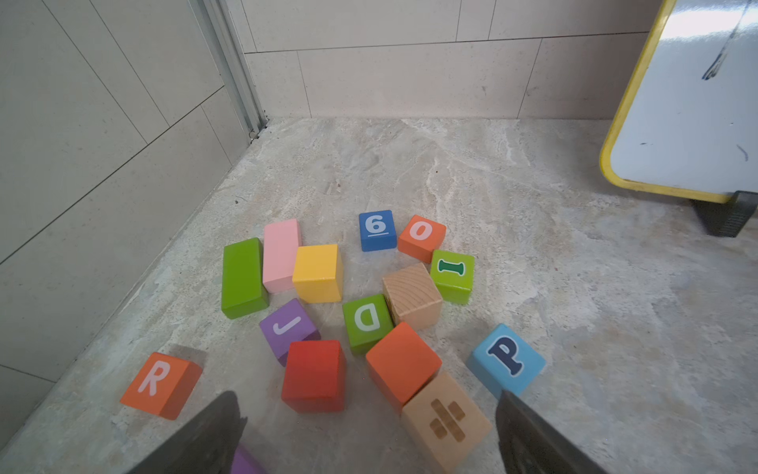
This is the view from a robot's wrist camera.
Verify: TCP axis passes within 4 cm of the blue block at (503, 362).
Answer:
No
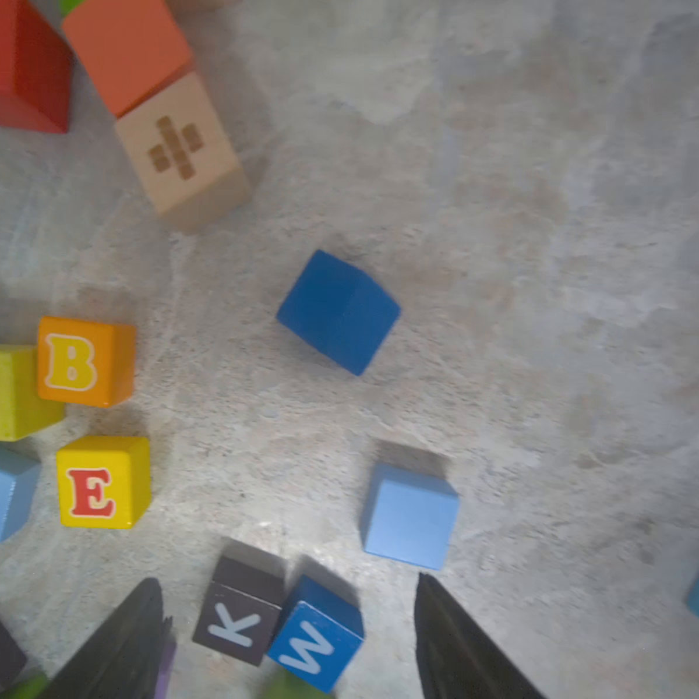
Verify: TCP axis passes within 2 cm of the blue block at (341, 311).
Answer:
No
